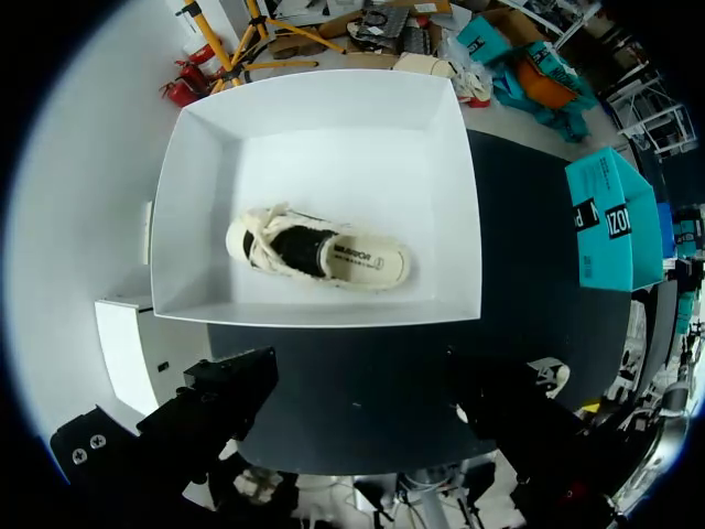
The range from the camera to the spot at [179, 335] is 26.9 inches.
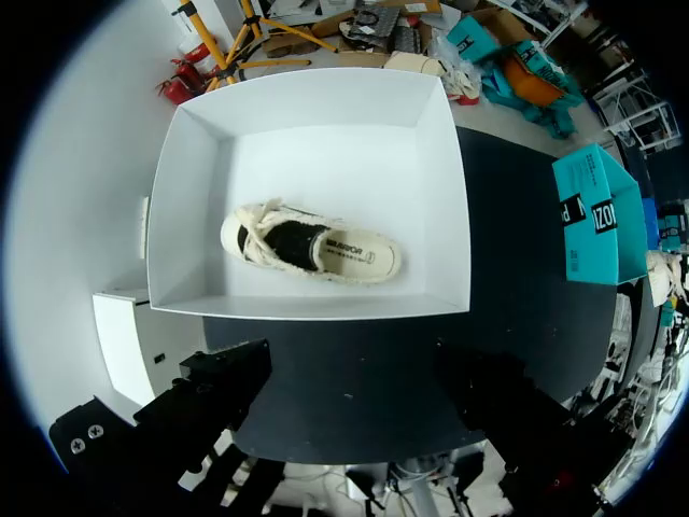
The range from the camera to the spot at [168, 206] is 9.3 inches.
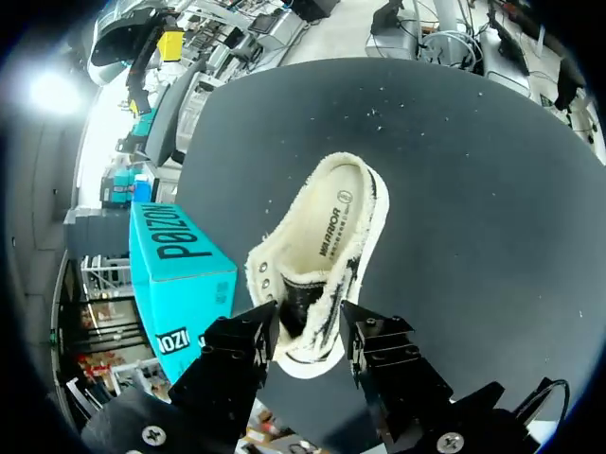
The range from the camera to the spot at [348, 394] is 8.3 inches.
